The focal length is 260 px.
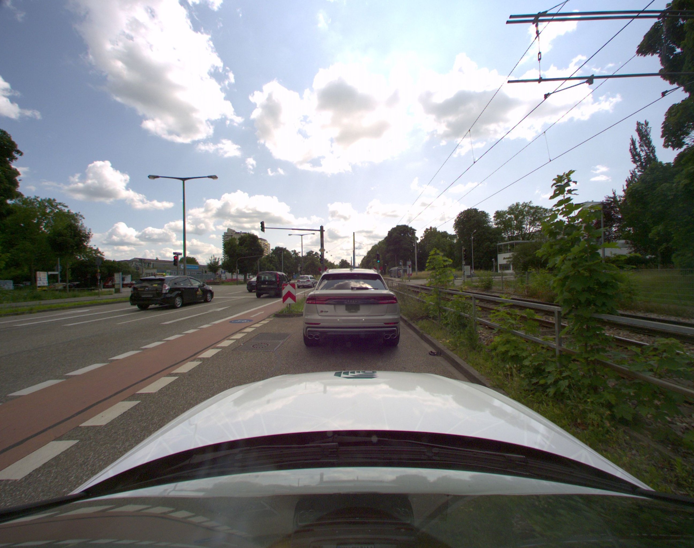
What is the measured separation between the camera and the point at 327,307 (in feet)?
15.8

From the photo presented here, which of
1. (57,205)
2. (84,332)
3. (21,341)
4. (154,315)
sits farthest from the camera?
(57,205)

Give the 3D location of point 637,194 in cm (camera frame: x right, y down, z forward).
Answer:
(1206, -323, 1096)

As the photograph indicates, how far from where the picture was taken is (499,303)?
13.7 ft

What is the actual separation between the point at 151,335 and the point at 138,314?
5.19 metres

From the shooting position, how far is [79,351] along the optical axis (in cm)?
536

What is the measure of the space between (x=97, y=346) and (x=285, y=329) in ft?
13.2

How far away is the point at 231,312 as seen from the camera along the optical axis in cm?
1071

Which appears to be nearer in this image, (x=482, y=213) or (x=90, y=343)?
(x=90, y=343)

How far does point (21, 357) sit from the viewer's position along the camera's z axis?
16.1 ft

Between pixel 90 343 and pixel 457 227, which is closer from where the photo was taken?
pixel 90 343

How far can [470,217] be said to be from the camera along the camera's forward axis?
70.3m

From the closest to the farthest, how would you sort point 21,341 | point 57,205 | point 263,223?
point 21,341, point 263,223, point 57,205

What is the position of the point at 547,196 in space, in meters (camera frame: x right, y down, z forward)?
(2.27, -0.87, 3.02)

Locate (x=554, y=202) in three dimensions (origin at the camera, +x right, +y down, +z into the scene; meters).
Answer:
(2.22, -0.76, 2.84)

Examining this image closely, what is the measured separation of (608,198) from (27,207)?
267ft

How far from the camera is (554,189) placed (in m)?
2.94

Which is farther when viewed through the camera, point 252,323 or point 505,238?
point 505,238

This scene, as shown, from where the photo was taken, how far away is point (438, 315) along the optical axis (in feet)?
22.9

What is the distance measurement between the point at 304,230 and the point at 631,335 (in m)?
20.3

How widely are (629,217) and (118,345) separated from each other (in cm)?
2709

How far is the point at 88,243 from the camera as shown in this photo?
24560mm

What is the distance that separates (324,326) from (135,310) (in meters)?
11.8
